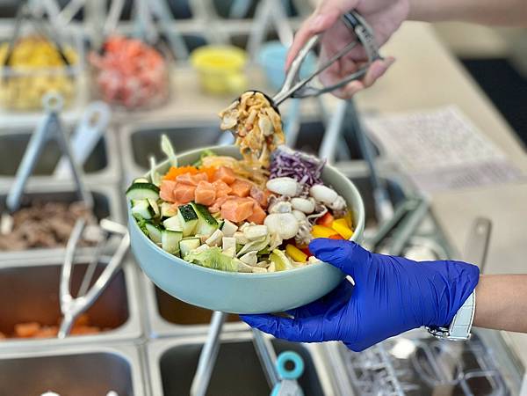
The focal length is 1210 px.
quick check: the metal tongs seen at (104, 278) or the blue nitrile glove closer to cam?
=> The blue nitrile glove.
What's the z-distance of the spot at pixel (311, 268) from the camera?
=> About 106.6 centimetres.
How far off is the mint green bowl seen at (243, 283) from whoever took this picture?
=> About 104.9 centimetres.
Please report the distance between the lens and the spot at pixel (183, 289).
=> About 106.5 centimetres.
